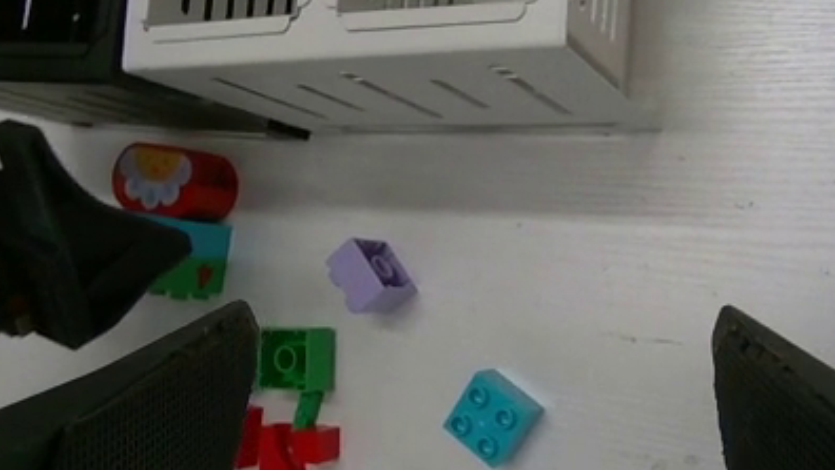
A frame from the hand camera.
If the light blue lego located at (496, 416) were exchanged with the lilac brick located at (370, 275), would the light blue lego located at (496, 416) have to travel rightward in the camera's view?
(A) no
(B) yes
A
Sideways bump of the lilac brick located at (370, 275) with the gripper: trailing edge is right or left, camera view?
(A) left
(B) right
B
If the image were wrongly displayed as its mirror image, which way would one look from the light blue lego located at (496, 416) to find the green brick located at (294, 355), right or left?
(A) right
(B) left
A
